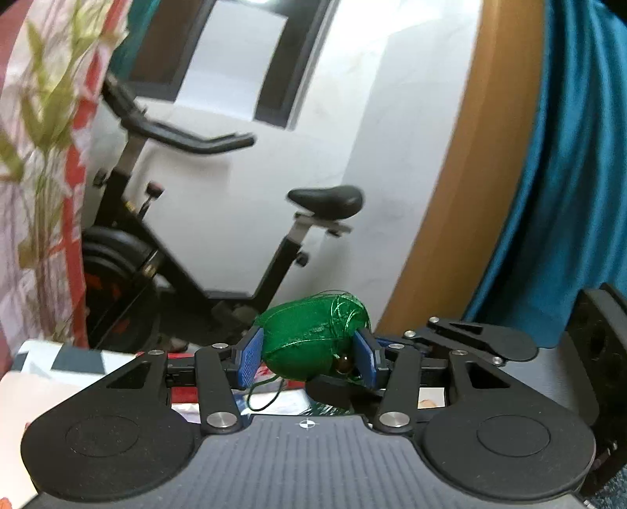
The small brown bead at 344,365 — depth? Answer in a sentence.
Seen from the camera, the small brown bead at 344,365 lies at a depth of 13.3 centimeters.

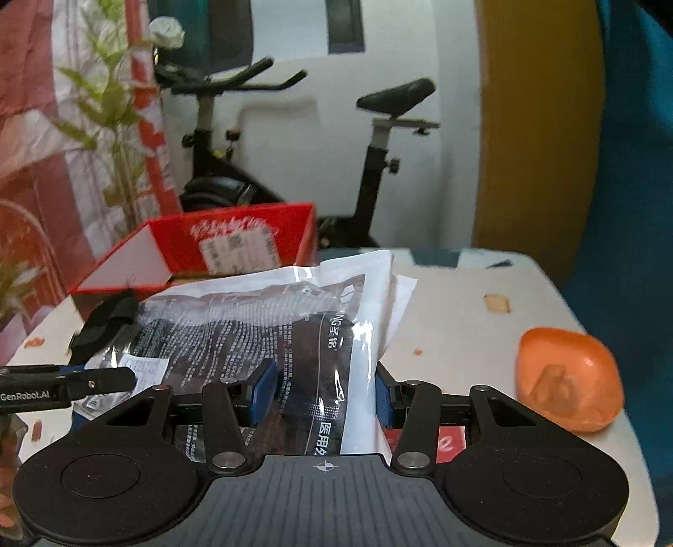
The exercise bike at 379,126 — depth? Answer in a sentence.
Seen from the camera, the exercise bike at 379,126 lies at a depth of 81.6 centimeters.

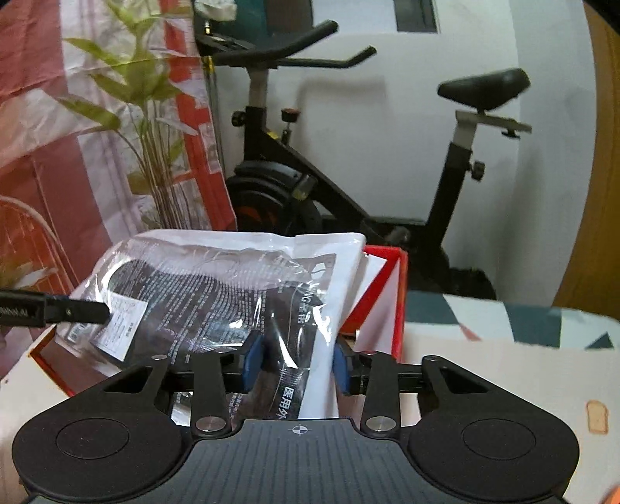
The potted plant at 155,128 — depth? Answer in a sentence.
Seen from the camera, the potted plant at 155,128 lies at a depth of 55.5 centimeters.

